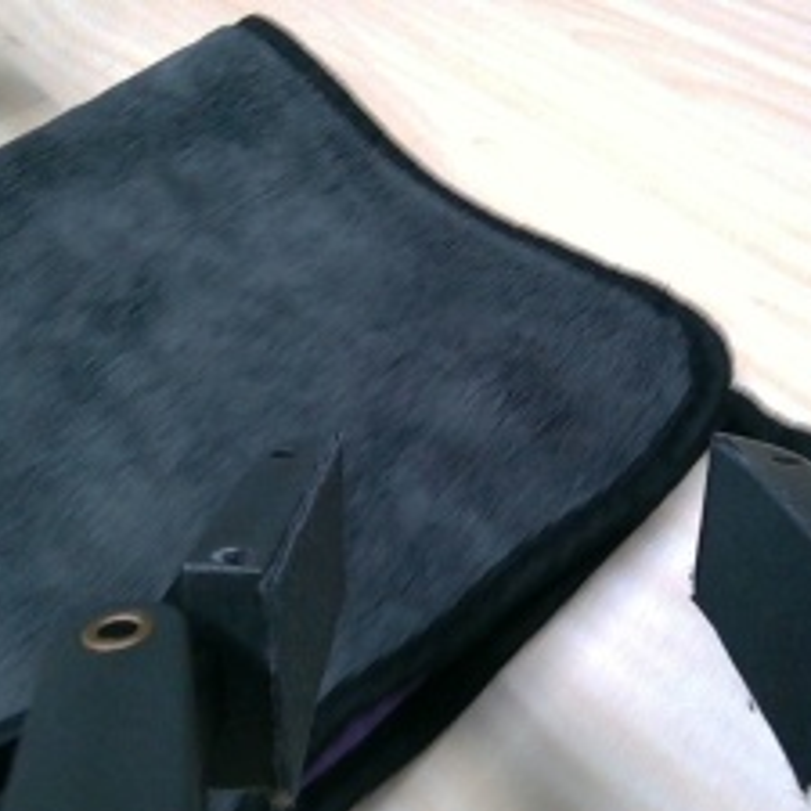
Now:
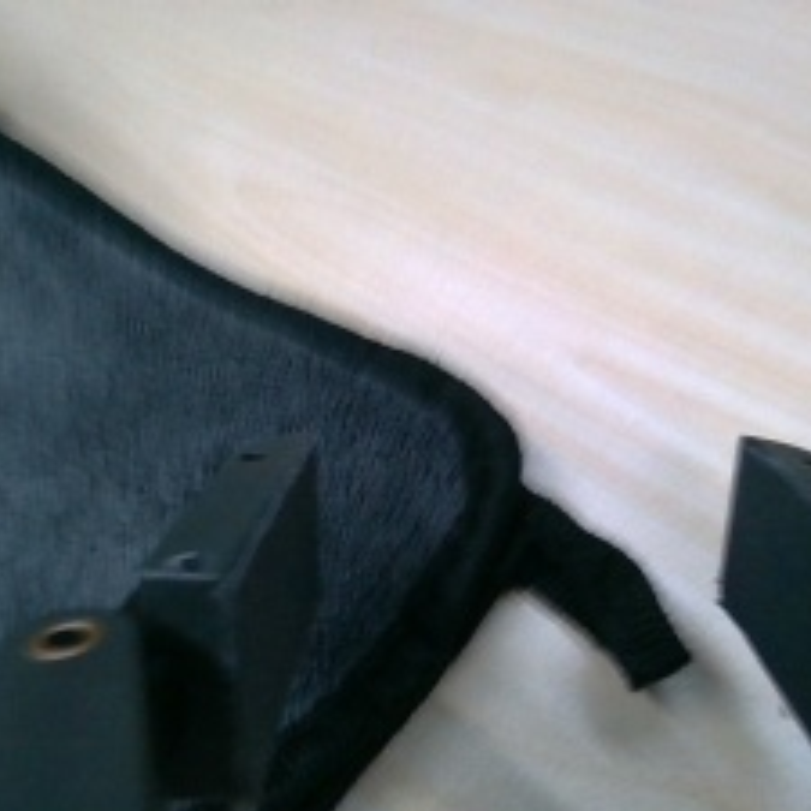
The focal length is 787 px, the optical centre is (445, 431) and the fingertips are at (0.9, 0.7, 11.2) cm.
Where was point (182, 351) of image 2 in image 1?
[469, 256]
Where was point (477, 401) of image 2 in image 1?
[696, 320]
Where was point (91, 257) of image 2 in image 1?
[385, 179]
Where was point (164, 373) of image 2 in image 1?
[457, 270]
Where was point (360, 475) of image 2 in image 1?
[615, 358]
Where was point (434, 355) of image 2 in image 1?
[662, 284]
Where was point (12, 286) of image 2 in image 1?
[324, 192]
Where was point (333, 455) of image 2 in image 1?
[594, 343]
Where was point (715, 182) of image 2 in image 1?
out of view
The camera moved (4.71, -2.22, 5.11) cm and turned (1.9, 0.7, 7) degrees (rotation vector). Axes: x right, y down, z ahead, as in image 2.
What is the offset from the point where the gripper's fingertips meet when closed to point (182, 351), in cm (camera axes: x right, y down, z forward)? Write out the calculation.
Same point in image 1: (469, 256)
Lens distortion: small
Without the rotation = (469, 256) rotated by (-1.9, -0.7, -7) degrees = (440, 282)
Disparity in x = 440 - 182 = 258 px
Pixels from centre = 440 - 445 = -5 px
Depth = (focal length * move right - pixels from centre * move ahead) / disparity = (787 * 4.71 - (-5) * 5.11) / 258 = (3706.77 - (-25.55)) / 258 = 3732.32 / 258 = 14.5 cm
Right of the camera = (x - centre x) * depth / focal length = (182 - 445) * 14.5 / 787 = -4.8 cm
Down from the camera = (y - centre y) * depth / focal length = (351 - 431) * 14.5 / 787 = -1.5 cm
Offset = (right, down, depth) - fingertips = (-4.8, -1.5, 14.5) - (0.9, 0.7, 11.2) = (-5.7, -2.2, 3.3) cm
Is that point where the fingertips would close? no
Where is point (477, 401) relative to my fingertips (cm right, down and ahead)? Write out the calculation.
Same point in image 1: (696, 320)
Lens distortion: small
Without the rotation = (696, 320) rotated by (-1.9, -0.7, -7) degrees = (671, 318)
Disparity in x = 671 - 477 = 194 px
Pixels from centre = 671 - 445 = 226 px
Depth = (focal length * move right - pixels from centre * move ahead) / disparity = (787 * 4.71 - 226 * 5.11) / 194 = (3706.77 - 1154.86) / 194 = 2551.91 / 194 = 13.2 cm
Right of the camera = (x - centre x) * depth / focal length = (477 - 445) * 13.2 / 787 = 0.5 cm
Down from the camera = (y - centre y) * depth / focal length = (401 - 431) * 13.2 / 787 = -0.5 cm
Offset = (right, down, depth) - fingertips = (0.5, -0.5, 13.2) - (0.9, 0.7, 11.2) = (-0.4, -1.2, 2.0) cm
Is that point where the fingertips would close? no
